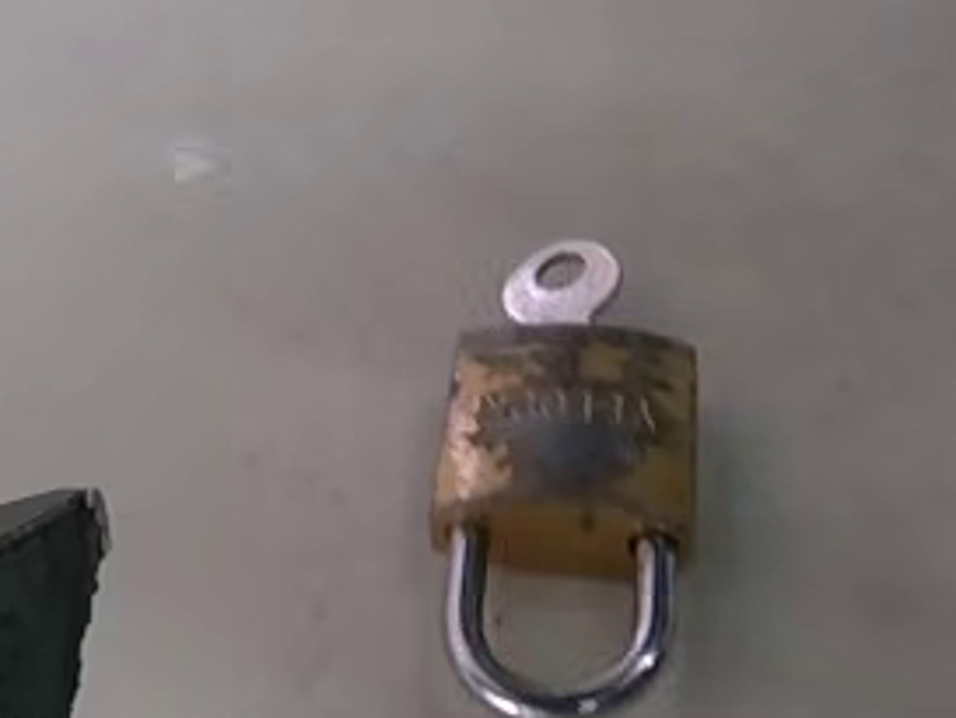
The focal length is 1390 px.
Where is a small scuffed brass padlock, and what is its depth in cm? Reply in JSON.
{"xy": [569, 446], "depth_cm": 12.5}
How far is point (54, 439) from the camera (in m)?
0.136
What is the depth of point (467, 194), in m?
0.159
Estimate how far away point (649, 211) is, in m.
0.156
